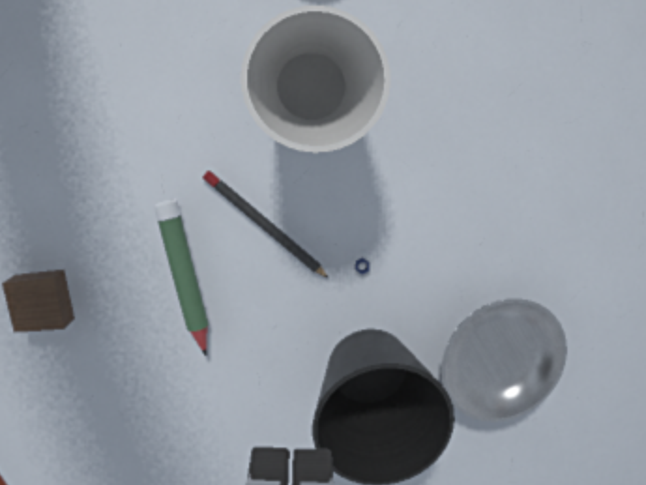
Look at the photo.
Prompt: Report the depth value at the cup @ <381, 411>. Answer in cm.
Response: 41.0 centimeters

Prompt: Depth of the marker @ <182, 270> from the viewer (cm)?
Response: 38.0 centimeters

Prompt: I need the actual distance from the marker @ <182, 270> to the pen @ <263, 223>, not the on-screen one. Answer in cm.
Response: 6.3 centimeters

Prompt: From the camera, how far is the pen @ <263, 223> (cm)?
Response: 38.4 centimeters

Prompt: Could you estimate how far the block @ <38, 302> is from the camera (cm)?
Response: 37.5 centimeters

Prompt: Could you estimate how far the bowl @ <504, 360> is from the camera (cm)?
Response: 41.8 centimeters

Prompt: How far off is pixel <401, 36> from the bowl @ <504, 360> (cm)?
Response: 24.5 centimeters

